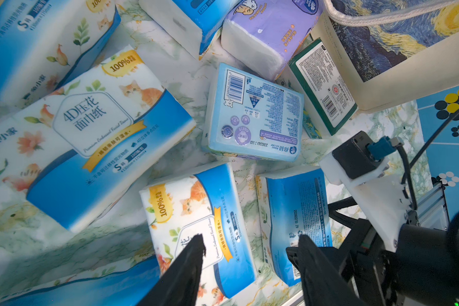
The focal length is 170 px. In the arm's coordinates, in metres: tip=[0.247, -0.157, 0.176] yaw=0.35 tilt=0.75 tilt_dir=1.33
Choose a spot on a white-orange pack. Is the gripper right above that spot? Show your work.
White-orange pack: at (195, 215)
Spot straight below the gripper: (205, 210)
Gap right in the image ≈ -0.010 m
Gap up in the image ≈ -0.004 m
Image right, in the arm's axes = (cos(yaw), sin(yaw)) = (cos(0.35), sin(0.35)) = (0.939, 0.343)
Image up, in the arm's axes = (-sin(yaw), cos(yaw)) = (-0.343, 0.939)
Move = gap right * image right + gap up * image up = -0.010 * (0.939, 0.343) + (-0.004) * (-0.343, 0.939) = (-0.008, -0.007) m
Goal = tip + move = (0.247, -0.157) + (-0.008, -0.007) = (0.239, -0.164) m
Distance to move = sqrt((-0.008)^2 + (-0.007)^2) = 0.011 m
Lined up (within 0.02 m)? 0.011 < 0.02, so yes
